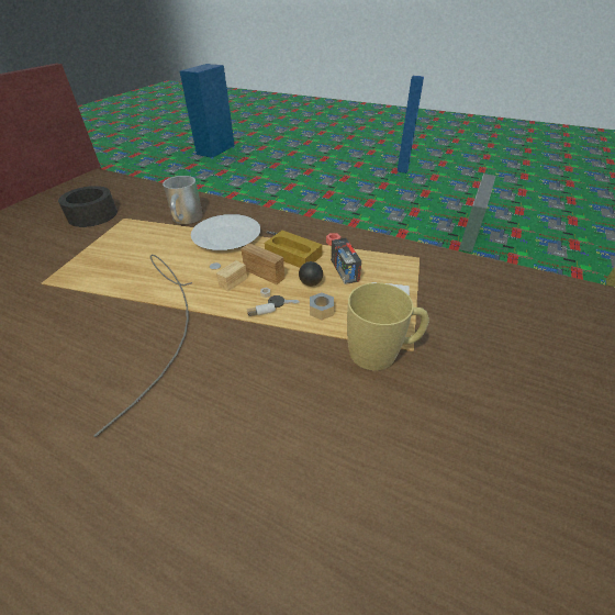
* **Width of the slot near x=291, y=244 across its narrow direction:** 0.028 m
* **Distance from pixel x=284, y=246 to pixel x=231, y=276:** 0.146 m
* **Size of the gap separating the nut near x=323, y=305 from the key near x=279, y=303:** 0.019 m
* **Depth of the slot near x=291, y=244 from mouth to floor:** 0.016 m
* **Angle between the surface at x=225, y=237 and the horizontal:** 0°
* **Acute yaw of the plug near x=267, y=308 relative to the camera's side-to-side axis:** 18°
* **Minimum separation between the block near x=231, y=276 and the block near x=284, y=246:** 0.078 m
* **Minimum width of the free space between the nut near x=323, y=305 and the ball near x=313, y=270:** 0.031 m
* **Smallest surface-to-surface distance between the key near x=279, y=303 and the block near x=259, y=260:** 0.032 m
